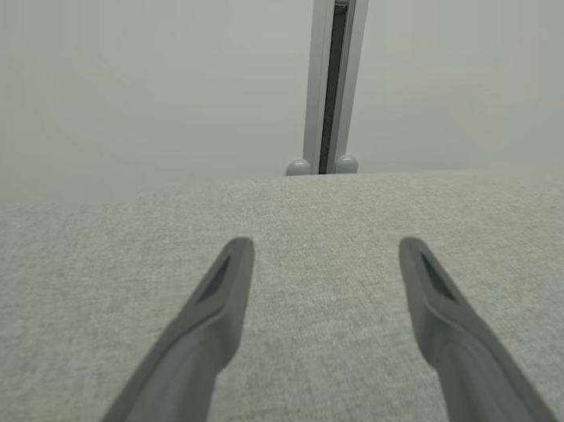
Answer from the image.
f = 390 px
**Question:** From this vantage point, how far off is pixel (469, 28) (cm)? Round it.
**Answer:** Roughly 59 centimeters.

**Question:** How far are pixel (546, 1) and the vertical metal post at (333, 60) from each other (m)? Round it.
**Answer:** approx 0.36 meters

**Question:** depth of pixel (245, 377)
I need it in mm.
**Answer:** It's roughly 117 millimeters from the lens.

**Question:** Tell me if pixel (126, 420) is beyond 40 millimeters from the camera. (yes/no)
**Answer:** yes

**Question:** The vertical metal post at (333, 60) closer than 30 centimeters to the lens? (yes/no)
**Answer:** no

